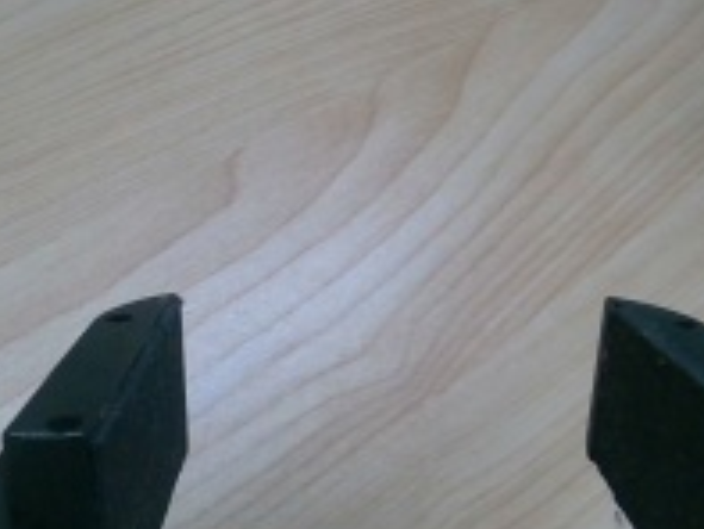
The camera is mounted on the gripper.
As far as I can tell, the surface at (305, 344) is 18.1cm from the camera.
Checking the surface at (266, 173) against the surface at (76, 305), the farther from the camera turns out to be the surface at (266, 173).
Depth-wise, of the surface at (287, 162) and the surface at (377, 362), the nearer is the surface at (377, 362).
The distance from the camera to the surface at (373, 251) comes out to 20.0cm.
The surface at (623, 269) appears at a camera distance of 21.5cm.
